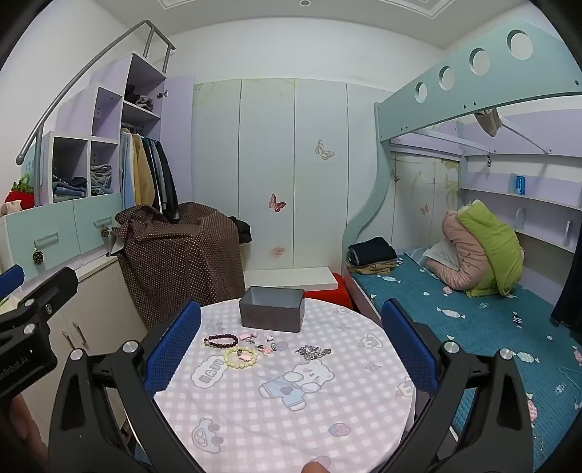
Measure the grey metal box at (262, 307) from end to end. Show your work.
Real size ≈ 14.7 cm
Opposite edges: (239, 306), (304, 311)
Size in the image = √((304 − 239)² + (311 − 306)²) = 65 px
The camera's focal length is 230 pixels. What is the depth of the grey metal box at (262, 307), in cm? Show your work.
Distance from the camera = focal length × real size ÷ size in the image = 230 × 14.7 ÷ 65 = 52.0 cm
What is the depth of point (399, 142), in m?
1.459
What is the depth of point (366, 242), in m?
1.553
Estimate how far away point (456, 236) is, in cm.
113.7
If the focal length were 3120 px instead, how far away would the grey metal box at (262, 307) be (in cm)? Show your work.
Distance from the camera = focal length × real size ÷ size in the image = 3120 × 14.7 ÷ 65 = 705.6 cm
